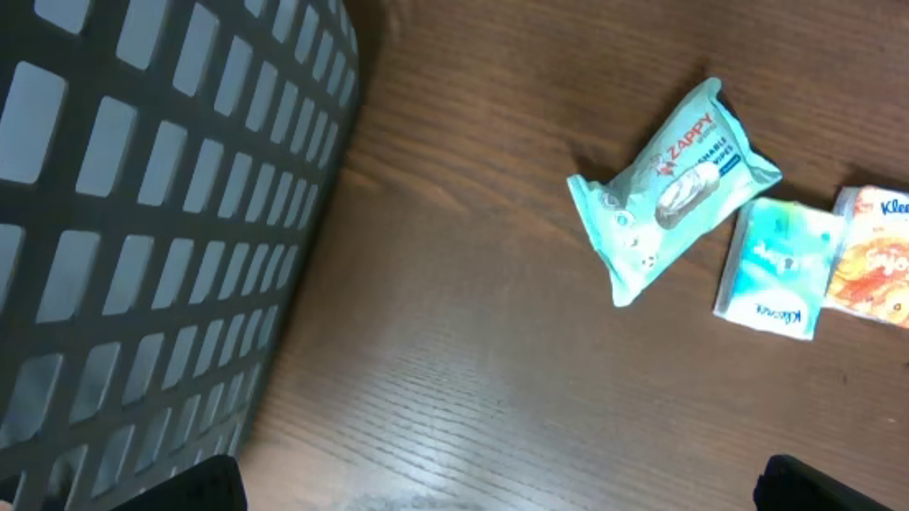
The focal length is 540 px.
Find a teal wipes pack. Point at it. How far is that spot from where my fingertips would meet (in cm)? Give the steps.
Where the fingertips would meet: at (490, 487), depth: about 9.5 cm
Teal wipes pack: at (697, 173), depth: about 29.6 cm
Ahead = object depth - fingertip depth = 29.6 - 9.5 = 20.1 cm
Right of the fingertips: about 11.3 cm
Down from the fingertips: about -10.3 cm
Straight-line distance = sqrt(ahead^2 + right^2 + down^2) = sqrt(20.1^2 + 11.3^2 + (-10.3)^2) = 25.3 cm
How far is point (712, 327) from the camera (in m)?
0.34
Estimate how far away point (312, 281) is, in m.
0.35
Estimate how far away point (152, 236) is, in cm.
17.0
